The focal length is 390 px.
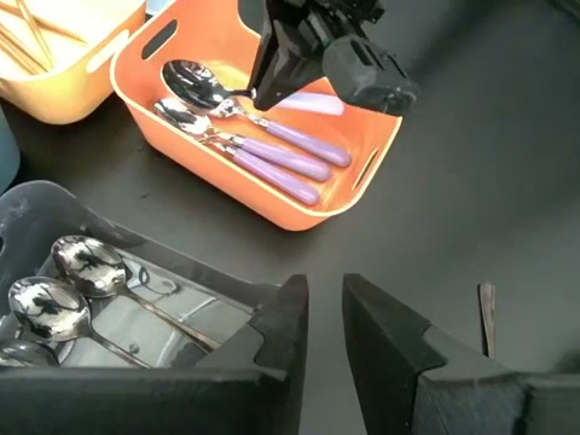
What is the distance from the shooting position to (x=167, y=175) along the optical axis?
0.34 metres

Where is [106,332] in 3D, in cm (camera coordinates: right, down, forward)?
(-13.4, 8.5, 28.3)

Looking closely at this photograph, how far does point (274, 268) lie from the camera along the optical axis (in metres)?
0.33

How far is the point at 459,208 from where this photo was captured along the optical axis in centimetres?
39.5

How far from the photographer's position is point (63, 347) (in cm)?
27.2

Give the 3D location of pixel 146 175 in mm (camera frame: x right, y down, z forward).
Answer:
(-123, -36, 335)

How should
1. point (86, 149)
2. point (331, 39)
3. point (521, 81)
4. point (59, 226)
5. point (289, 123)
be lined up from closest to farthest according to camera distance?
point (331, 39)
point (59, 226)
point (86, 149)
point (289, 123)
point (521, 81)

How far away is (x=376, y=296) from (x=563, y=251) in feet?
1.36

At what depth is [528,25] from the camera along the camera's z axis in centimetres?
52.0

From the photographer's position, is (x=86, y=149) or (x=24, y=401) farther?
(x=86, y=149)

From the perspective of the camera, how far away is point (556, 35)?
52.7 centimetres

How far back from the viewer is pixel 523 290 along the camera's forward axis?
0.38 m

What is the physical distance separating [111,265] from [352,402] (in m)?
0.21

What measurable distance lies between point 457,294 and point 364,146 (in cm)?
16.1

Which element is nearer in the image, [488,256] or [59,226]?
[59,226]

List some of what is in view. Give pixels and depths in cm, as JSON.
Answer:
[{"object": "dark grey bin", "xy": [139, 326], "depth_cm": 29.0}]

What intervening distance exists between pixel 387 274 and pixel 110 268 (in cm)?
22.9

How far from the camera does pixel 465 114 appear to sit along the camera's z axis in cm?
44.1
